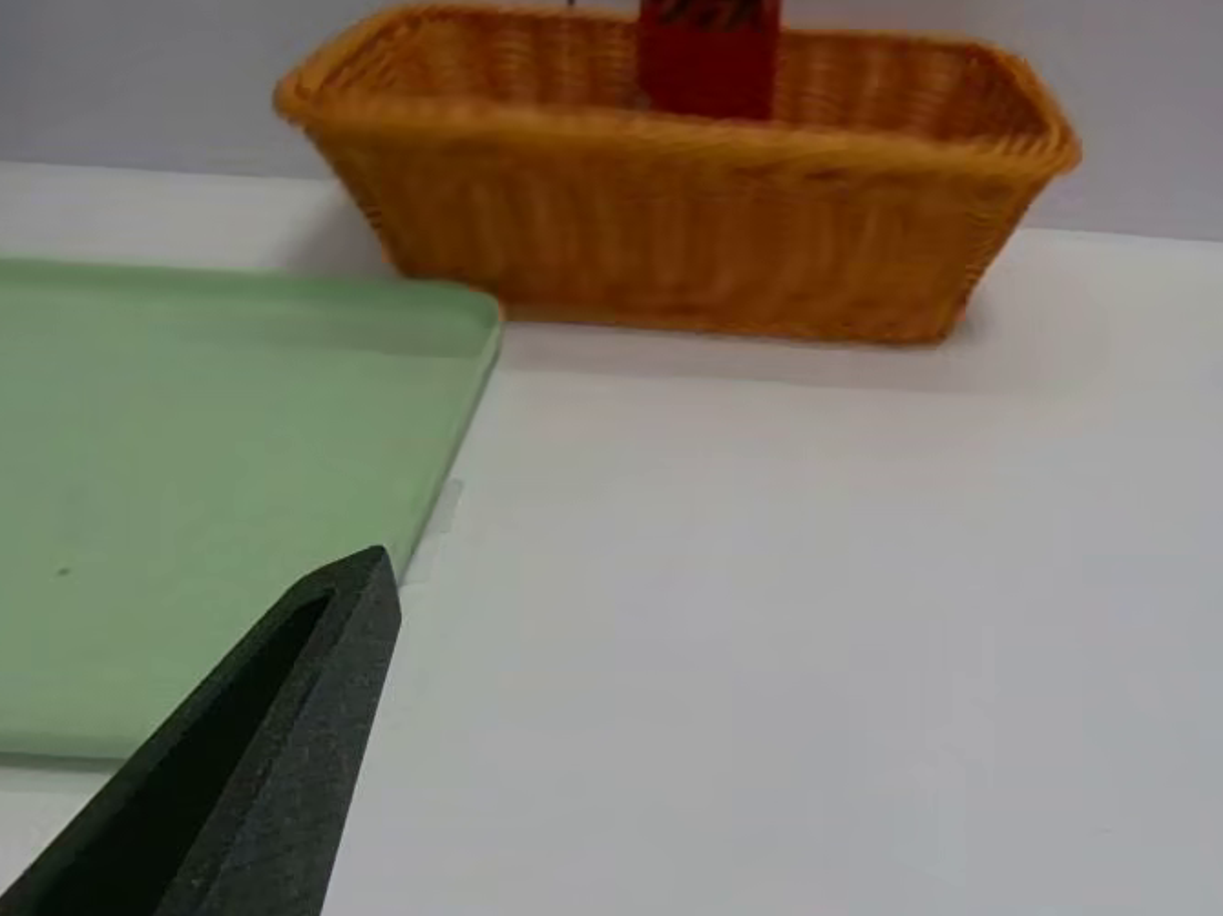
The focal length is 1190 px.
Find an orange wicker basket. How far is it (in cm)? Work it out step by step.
Location: (809, 223)
Edges: (318, 146), (1031, 200)
Apparent size = √((1031 - 318)² + (200 - 146)²) = 715 px
Physical size ≈ 25.5 cm
Distance = focal length · physical size / apparent size = 1190 · 25.5 / 715 = 42.4 cm
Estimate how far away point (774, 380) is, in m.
0.451
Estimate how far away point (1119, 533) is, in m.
0.379
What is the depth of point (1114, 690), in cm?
31.6
